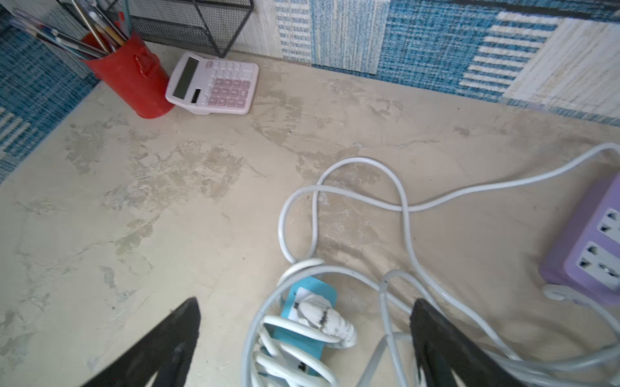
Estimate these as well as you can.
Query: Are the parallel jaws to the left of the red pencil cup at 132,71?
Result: No
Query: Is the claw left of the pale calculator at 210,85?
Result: No
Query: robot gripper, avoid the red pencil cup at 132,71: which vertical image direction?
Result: down
